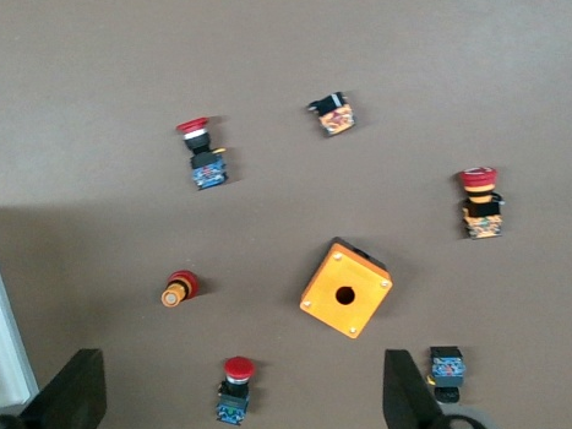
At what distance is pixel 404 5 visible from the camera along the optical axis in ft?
1.651

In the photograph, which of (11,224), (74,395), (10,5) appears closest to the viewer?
(74,395)

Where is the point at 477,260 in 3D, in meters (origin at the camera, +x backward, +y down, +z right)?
(-0.553, 0.053, 0.222)

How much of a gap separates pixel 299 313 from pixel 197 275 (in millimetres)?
135

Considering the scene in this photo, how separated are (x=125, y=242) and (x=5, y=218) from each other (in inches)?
6.41

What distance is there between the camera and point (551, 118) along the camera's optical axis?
512 mm

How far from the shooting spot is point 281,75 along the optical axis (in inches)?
20.94

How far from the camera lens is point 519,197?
0.533 meters

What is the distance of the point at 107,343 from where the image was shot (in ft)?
2.063

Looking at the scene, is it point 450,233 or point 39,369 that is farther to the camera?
point 39,369

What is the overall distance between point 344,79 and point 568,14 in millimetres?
241

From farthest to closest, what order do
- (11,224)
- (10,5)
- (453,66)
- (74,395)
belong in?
(11,224) > (10,5) > (453,66) > (74,395)

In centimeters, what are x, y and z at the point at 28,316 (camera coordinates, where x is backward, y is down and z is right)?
(-63.3, 13.7, -34.4)

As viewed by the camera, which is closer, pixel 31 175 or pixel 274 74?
pixel 274 74

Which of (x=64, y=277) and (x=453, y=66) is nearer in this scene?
(x=453, y=66)

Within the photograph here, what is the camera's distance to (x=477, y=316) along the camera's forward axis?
1.862 ft

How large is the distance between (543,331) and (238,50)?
1.588ft

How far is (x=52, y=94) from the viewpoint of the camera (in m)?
0.564

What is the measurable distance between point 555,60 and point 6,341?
743 mm

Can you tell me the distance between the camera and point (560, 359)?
568 millimetres

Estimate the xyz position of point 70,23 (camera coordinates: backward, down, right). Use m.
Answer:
(-0.544, -0.222, -0.251)

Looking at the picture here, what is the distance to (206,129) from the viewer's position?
55.4cm

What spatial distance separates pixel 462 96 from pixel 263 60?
8.78 inches
